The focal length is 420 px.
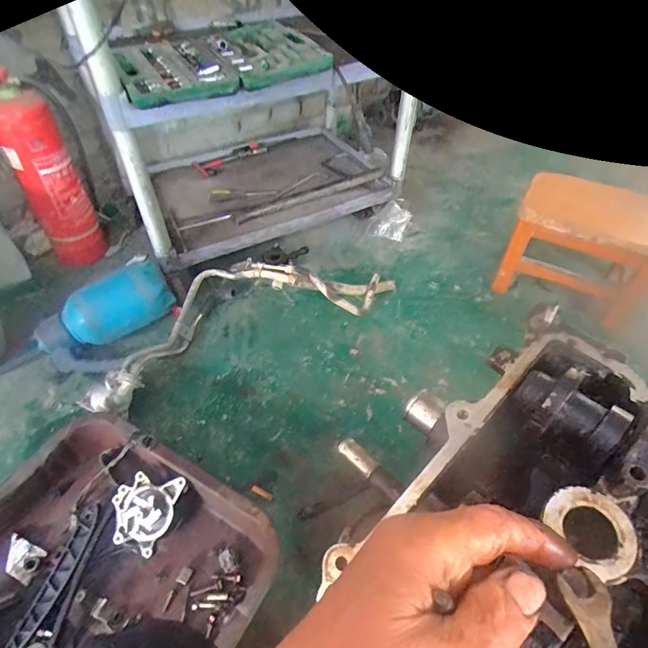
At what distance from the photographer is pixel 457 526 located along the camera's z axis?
0.162 metres

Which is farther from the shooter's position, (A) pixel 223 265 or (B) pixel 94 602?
(A) pixel 223 265

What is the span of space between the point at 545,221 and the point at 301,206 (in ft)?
1.913

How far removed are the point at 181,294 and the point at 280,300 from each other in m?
0.235

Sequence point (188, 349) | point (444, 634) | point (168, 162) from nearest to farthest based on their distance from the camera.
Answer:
point (444, 634) → point (188, 349) → point (168, 162)

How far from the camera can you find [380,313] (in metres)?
1.006

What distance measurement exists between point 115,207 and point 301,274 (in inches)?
27.80

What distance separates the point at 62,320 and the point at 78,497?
0.364m

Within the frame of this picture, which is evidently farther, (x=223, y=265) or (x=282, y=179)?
(x=282, y=179)

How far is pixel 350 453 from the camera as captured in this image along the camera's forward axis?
0.341 meters

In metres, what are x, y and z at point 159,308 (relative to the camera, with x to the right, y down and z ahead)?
(-0.381, -0.036, 0.978)

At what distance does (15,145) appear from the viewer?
88.3cm

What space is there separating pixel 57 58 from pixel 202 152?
46.9 centimetres

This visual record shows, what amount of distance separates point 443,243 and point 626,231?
16.38 inches

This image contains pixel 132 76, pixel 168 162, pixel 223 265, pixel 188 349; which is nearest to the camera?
pixel 132 76

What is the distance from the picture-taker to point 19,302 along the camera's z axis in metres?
0.991

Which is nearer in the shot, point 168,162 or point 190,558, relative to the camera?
point 190,558

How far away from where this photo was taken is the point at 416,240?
1157mm

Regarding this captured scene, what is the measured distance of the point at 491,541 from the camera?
0.164 metres

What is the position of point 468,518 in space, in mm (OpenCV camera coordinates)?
(56, 76, 165)

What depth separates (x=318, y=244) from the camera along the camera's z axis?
3.827 feet

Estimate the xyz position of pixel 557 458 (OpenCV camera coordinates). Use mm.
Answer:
(125, 72, 227)

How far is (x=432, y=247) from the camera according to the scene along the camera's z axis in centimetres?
114.2
